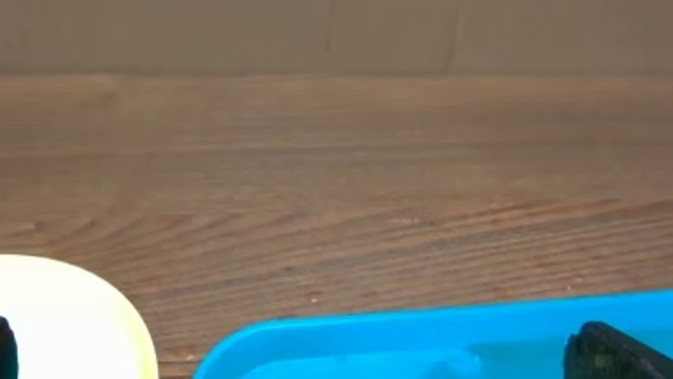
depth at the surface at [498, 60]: 682 millimeters
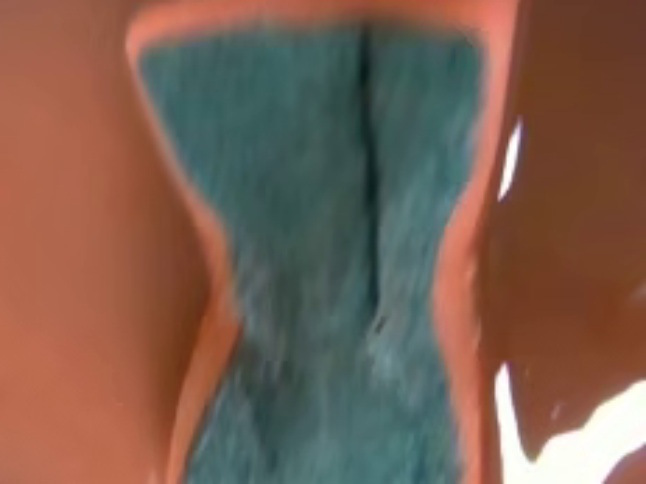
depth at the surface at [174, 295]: 158 millimeters
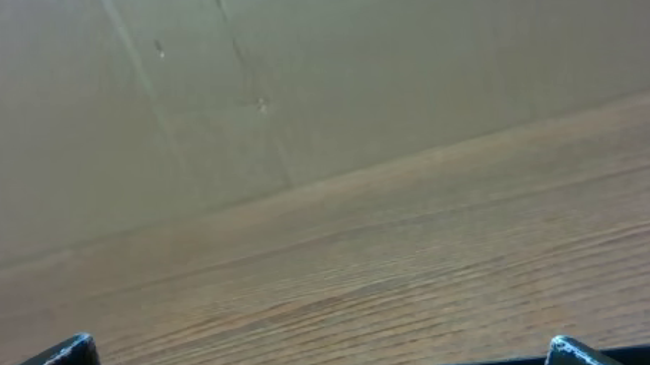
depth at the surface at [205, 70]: 610 millimeters
